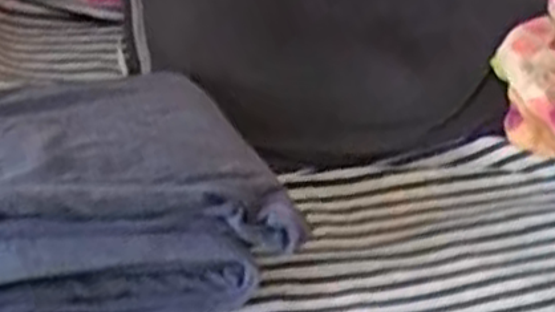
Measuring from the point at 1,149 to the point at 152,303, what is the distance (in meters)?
0.18

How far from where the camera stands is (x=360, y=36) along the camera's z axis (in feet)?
3.62

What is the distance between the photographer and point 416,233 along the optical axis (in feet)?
3.08

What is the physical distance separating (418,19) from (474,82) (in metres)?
0.10

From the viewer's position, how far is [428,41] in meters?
1.12

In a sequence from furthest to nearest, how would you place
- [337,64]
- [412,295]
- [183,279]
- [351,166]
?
[337,64] → [351,166] → [412,295] → [183,279]

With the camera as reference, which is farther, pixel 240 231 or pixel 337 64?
pixel 337 64

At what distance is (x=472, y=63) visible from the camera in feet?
3.70

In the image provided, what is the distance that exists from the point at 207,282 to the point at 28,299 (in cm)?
14.7

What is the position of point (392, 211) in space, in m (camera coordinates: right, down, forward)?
(0.115, 0.056, 0.955)

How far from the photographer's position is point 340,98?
1107mm

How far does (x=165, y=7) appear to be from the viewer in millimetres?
1142

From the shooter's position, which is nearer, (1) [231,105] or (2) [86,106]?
(2) [86,106]

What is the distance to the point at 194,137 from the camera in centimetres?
84.3

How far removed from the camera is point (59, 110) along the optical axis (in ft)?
2.70

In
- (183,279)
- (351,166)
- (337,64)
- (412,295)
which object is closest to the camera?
(183,279)

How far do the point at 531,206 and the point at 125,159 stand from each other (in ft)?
1.50

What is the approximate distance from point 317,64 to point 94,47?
0.27 m

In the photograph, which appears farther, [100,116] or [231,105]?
[231,105]

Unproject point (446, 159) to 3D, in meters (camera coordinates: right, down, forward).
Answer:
(0.186, 0.004, 1.045)

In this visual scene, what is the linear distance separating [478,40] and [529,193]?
211 millimetres

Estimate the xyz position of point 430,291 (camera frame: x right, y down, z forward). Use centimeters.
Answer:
(14.0, 12.4, 87.2)

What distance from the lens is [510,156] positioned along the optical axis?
1.05m
